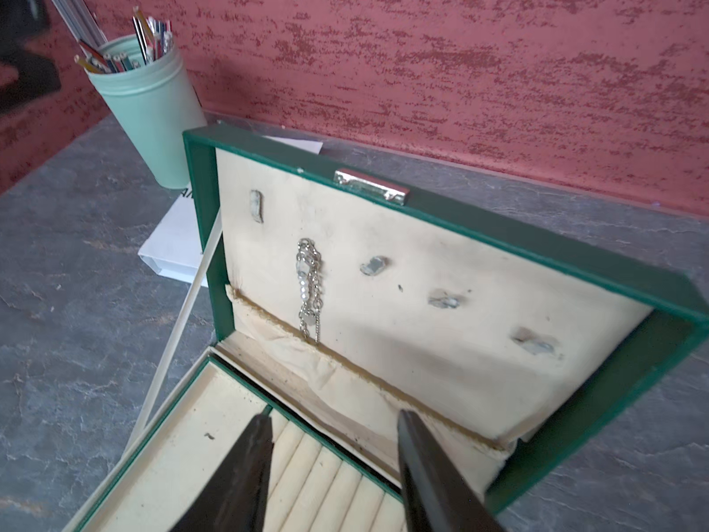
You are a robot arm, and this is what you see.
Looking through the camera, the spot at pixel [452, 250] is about 13.8 centimetres away.
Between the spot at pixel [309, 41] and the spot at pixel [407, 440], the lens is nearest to the spot at pixel [407, 440].
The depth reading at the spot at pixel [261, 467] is 8.5 centimetres.
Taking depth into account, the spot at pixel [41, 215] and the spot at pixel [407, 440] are 58.0 centimetres apart.
